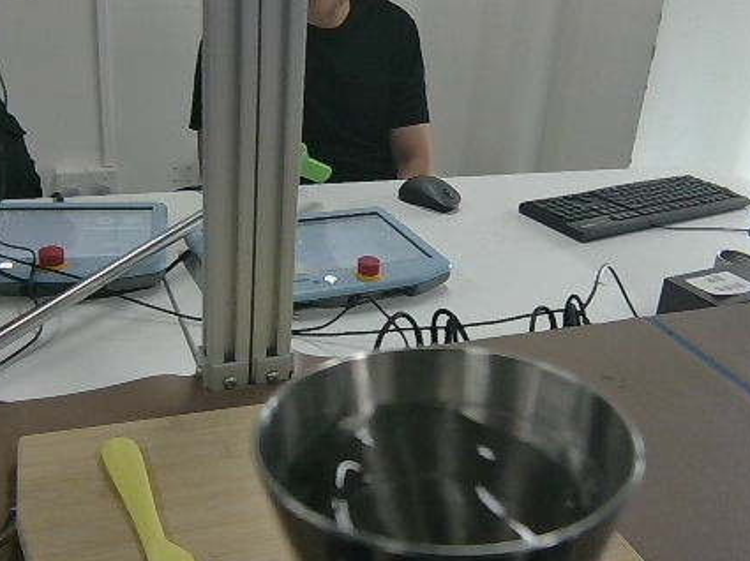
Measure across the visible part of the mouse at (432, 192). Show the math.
True size: about 9.4 cm
Edges: (404, 183), (459, 202)
Apparent size = sqrt((459 - 404)^2 + (202 - 183)^2) = 58 px
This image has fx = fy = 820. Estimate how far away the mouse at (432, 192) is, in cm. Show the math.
Depth = focal length * true size / apparent size = 820 * 9.4 / 58 = 132.9 cm
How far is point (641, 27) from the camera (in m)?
2.270
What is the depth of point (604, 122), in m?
2.423
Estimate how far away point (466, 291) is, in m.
1.038
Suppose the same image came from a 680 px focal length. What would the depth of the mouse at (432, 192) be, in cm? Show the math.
Depth = focal length * true size / apparent size = 680 * 9.4 / 58 = 110.2 cm
